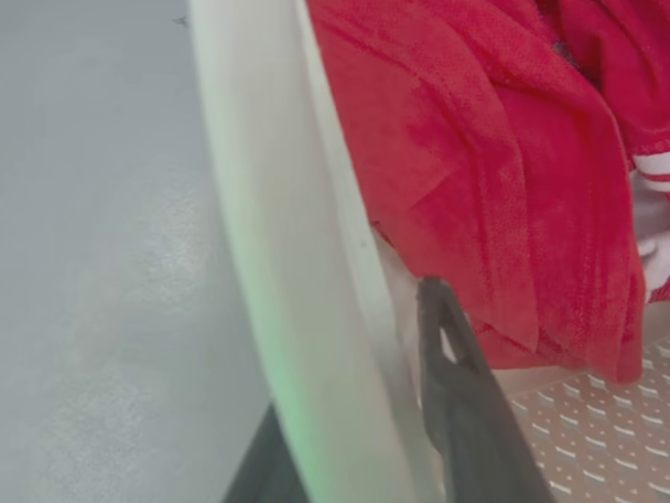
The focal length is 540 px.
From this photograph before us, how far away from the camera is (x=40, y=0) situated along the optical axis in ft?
1.03

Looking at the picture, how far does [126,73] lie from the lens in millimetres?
318

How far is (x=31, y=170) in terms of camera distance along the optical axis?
11.75 inches

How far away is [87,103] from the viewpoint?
313 mm

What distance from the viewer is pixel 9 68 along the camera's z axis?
314 millimetres

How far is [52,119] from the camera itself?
1.018 feet

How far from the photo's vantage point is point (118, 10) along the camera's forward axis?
0.32 meters

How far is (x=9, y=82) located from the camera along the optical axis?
314mm
